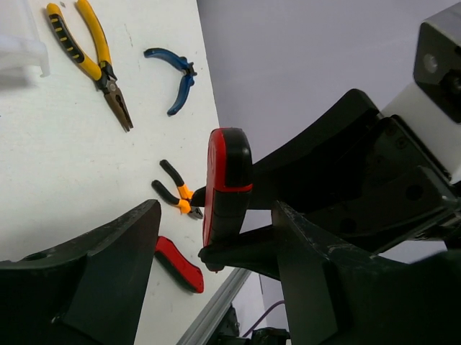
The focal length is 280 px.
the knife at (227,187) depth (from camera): 12 cm.
